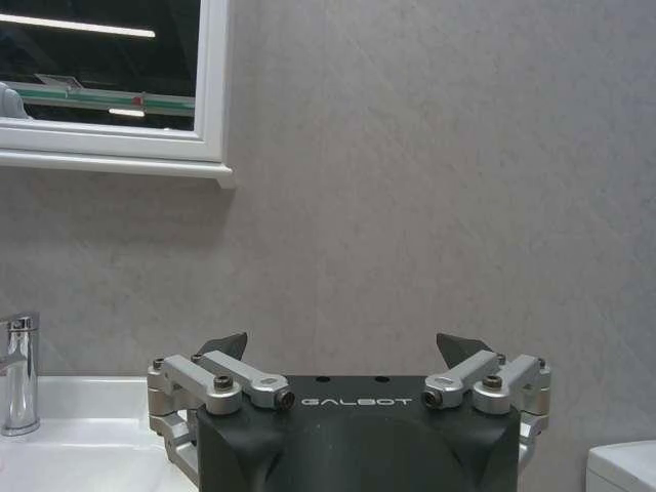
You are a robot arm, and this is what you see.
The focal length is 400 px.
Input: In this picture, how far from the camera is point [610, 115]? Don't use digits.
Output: ninety-one centimetres
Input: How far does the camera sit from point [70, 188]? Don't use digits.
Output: seventy-four centimetres
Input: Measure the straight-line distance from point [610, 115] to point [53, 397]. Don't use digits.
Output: one hundred twenty-eight centimetres
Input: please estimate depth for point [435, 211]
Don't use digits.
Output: eighty-four centimetres
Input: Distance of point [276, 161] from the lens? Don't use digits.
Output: seventy-nine centimetres
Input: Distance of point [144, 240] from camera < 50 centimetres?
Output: no
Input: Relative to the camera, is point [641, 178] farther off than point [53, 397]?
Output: yes
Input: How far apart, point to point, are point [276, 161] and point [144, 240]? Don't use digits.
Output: twenty-nine centimetres
